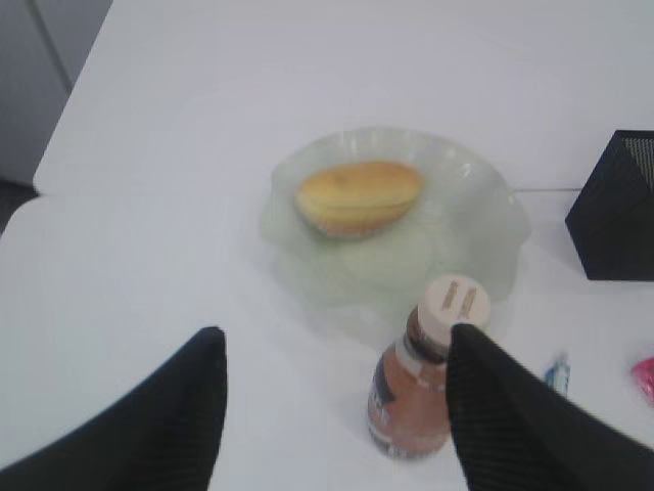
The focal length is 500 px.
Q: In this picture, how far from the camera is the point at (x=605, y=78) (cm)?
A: 62.9 centimeters.
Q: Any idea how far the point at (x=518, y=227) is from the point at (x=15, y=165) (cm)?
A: 135.5 centimeters.
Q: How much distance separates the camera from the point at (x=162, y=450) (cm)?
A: 7.9 centimeters.
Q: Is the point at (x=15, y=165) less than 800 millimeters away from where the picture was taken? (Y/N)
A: N.
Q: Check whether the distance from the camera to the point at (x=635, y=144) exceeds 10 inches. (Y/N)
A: Y.
